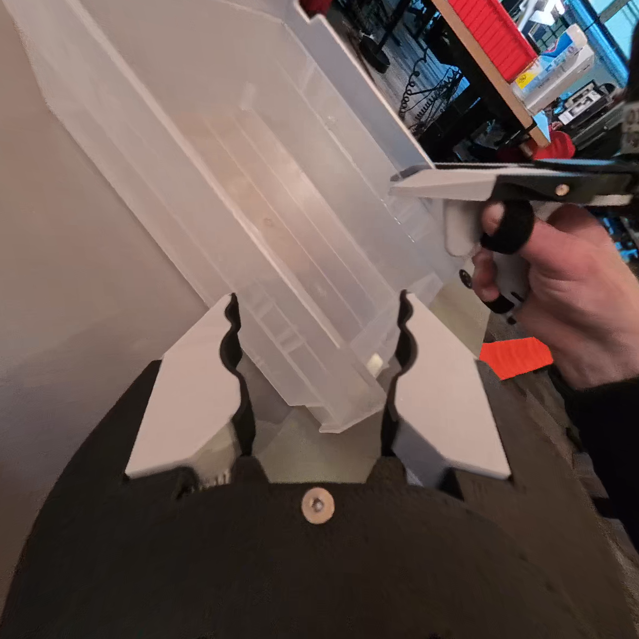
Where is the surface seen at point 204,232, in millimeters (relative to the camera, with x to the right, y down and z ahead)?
(-58, -44, 135)

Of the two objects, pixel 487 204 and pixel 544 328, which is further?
pixel 544 328

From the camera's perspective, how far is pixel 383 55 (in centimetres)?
284.9

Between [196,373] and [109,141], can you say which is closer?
[196,373]

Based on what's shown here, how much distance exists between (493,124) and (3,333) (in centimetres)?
347.3

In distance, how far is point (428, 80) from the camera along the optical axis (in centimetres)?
375.8

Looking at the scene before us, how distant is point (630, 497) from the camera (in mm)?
216

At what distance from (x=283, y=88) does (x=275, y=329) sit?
0.272 m

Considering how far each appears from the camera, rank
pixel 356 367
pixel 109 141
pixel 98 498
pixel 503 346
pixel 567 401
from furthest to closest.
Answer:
pixel 503 346 > pixel 567 401 > pixel 109 141 > pixel 356 367 > pixel 98 498

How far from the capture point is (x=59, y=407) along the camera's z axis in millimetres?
130

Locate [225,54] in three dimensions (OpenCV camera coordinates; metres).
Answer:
(-0.085, -0.239, 0.241)

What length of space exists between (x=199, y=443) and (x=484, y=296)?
251 millimetres

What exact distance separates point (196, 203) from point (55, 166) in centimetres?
12.6

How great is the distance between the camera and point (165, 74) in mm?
219

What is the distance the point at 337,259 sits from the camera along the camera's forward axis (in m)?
0.278

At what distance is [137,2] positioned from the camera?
17.9cm

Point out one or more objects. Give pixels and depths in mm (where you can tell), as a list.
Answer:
- clear plastic drawer [263, 193]
- beige table [69, 242]: 159 mm

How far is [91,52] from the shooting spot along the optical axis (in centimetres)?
11.5
